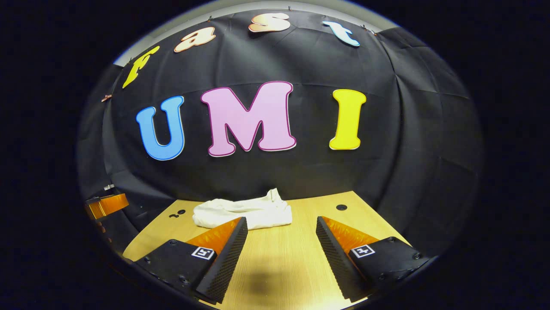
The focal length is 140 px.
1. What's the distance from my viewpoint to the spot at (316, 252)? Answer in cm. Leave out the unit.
34.4
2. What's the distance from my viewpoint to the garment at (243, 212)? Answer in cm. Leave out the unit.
57.1
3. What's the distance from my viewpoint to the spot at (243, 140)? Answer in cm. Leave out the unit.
52.6
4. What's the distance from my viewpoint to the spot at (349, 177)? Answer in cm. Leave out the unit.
65.3
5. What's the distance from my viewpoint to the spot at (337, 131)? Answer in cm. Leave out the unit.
55.6
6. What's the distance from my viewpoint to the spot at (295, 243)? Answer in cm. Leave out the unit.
39.8
